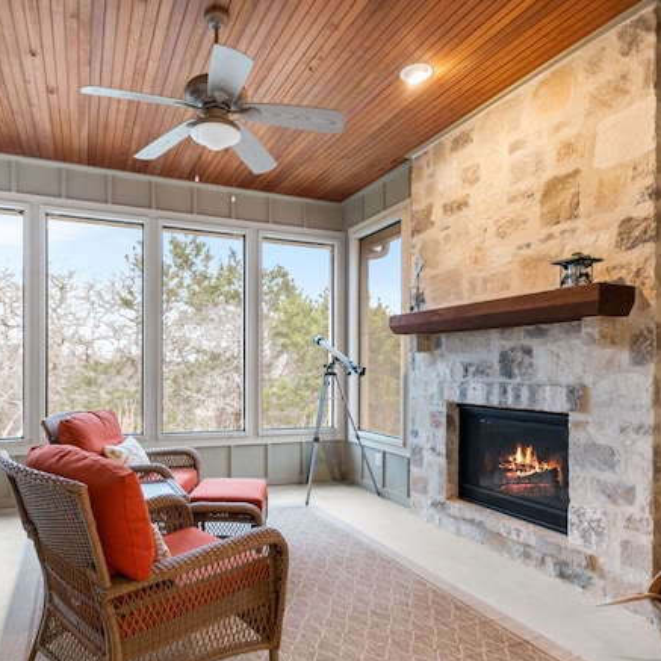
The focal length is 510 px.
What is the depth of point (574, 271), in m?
2.767
